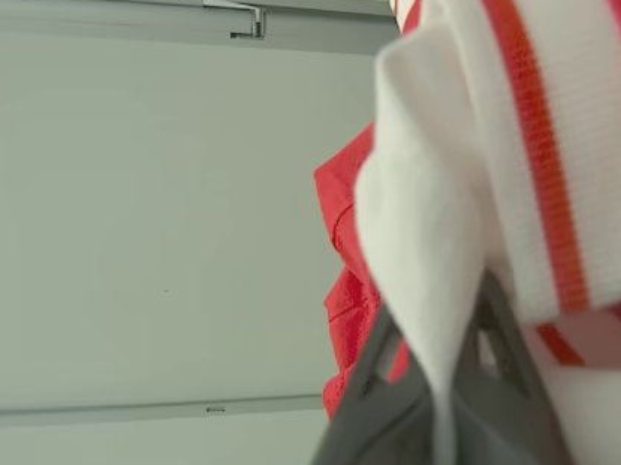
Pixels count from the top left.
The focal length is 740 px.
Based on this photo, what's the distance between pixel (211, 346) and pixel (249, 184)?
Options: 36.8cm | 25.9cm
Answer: 36.8cm
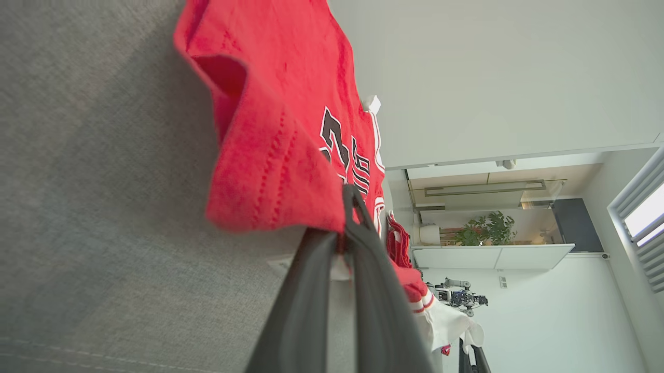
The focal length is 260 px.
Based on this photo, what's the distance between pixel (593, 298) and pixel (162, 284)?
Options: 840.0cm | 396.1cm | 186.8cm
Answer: 396.1cm
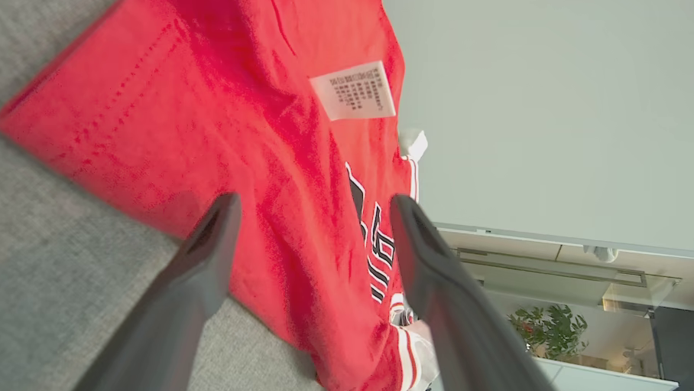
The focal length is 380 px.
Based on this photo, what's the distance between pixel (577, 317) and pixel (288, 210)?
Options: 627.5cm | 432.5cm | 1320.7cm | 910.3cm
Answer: 432.5cm
